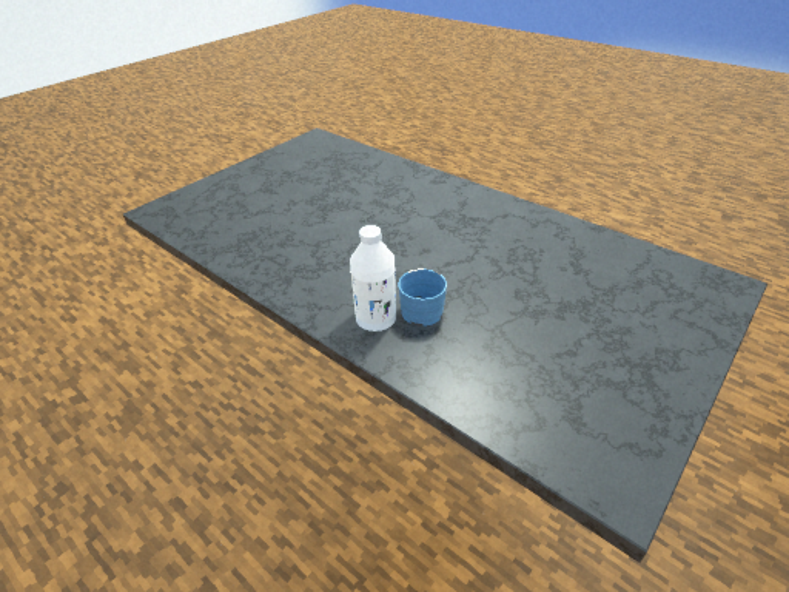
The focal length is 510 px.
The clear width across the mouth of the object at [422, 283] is 7.2 cm.
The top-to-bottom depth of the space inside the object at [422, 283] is 5.7 cm.
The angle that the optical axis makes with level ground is 41 degrees.
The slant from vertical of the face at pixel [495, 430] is 90 degrees.
